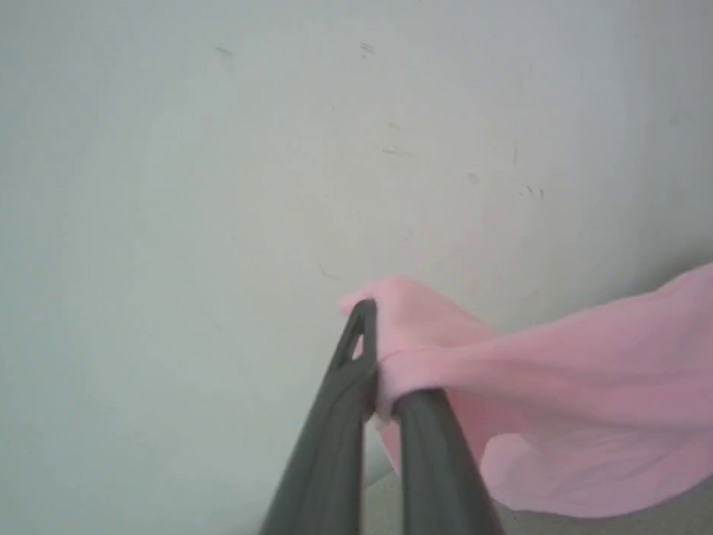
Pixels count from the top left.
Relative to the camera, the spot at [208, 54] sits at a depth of 296 mm.
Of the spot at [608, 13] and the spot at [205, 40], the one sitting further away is the spot at [608, 13].
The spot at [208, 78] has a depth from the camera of 303 mm.
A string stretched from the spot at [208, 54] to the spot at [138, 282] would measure 211 mm.
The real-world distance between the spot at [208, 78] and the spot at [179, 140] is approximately 56 mm.
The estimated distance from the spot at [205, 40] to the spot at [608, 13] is 405 mm.
